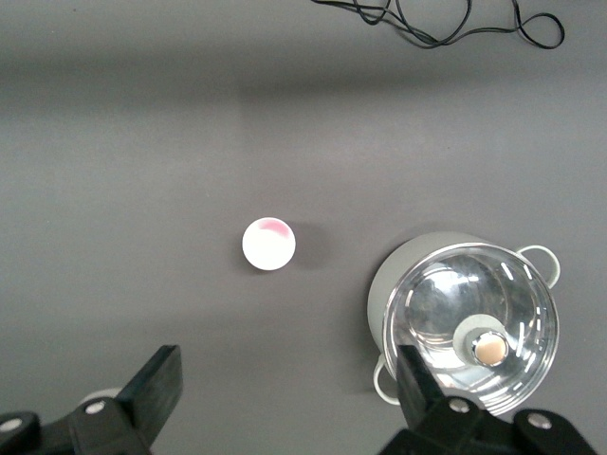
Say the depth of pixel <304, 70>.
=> Roughly 59.5 cm.
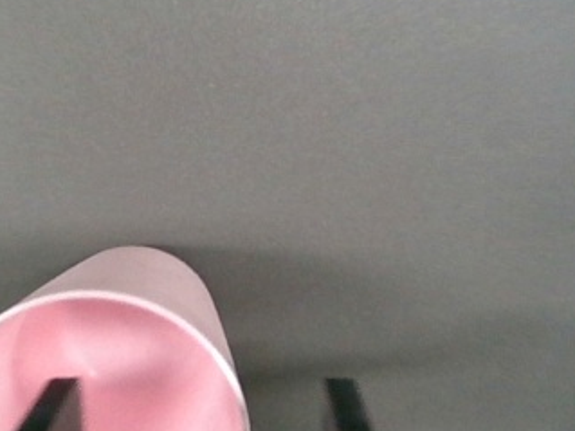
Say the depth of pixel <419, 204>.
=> Roughly 24.6 cm.
